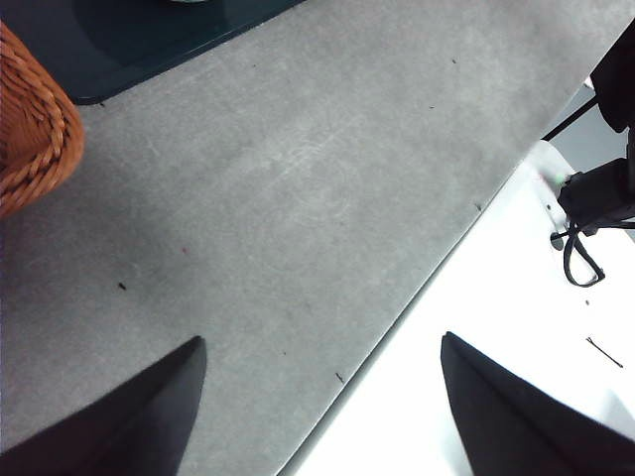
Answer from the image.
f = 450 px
How far off are the gripper fingertips from the wicker basket at pixel (41, 124)?
a: 20.0 cm b: 11.6 cm
=> a
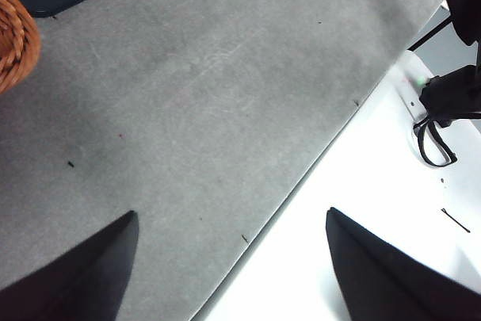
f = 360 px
How far off are the gripper fingertips from the wicker basket at pixel (8, 41)?
a: 19.5 cm b: 12.1 cm
=> a
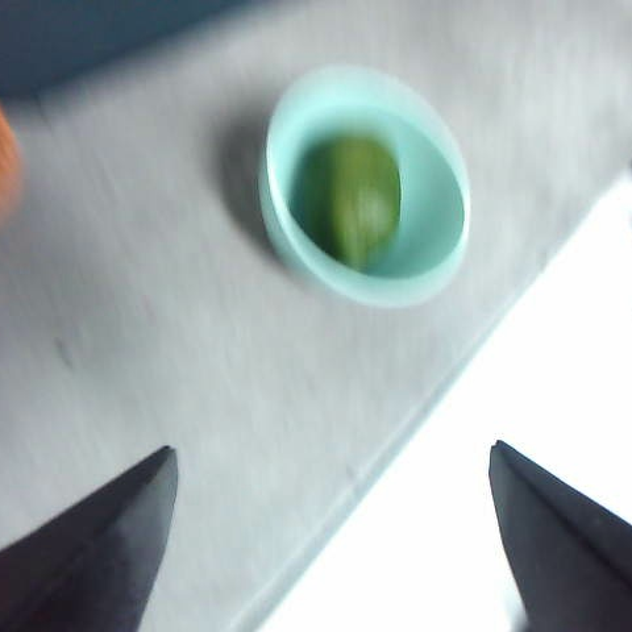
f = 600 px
How far off are the gripper fingertips from the bowl at pixel (341, 99)?
a: 24.9 cm b: 38.8 cm c: 60.6 cm
=> a
